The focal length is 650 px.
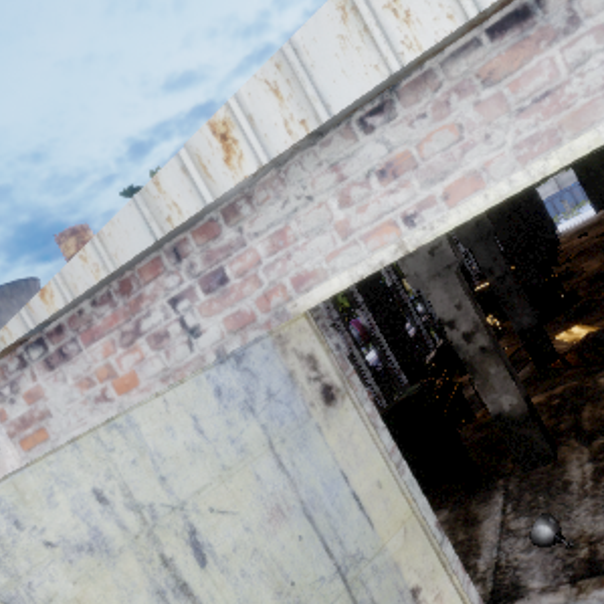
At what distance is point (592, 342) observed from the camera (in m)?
14.3

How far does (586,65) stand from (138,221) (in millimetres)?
3264

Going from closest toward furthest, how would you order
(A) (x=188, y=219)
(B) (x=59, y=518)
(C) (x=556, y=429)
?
(B) (x=59, y=518), (A) (x=188, y=219), (C) (x=556, y=429)

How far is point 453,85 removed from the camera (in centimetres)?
430

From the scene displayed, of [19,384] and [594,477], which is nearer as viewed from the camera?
[19,384]

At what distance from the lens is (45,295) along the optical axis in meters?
5.53

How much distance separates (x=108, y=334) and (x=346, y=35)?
3162mm

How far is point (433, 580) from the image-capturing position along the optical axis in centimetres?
470

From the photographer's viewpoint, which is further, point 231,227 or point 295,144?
point 231,227

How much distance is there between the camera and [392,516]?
184 inches

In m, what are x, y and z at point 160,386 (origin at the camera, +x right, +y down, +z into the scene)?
(-1.24, 0.75, 5.58)

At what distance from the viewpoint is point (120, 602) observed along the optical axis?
3.23m

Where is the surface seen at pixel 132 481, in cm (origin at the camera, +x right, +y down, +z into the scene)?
(-95, 100, 352)

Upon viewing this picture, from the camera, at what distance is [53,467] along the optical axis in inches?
129

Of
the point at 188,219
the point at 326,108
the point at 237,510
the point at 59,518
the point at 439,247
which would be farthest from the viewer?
the point at 439,247

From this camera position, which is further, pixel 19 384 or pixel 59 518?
pixel 19 384

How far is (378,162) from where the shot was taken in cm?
456

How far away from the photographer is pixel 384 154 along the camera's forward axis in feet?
14.9

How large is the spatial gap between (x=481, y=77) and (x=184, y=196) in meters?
2.22

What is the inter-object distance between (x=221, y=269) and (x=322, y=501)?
198cm

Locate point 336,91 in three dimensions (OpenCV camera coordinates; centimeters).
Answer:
(22, -137, 433)

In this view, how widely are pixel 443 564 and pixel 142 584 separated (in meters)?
2.48

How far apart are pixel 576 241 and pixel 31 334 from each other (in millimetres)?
36448
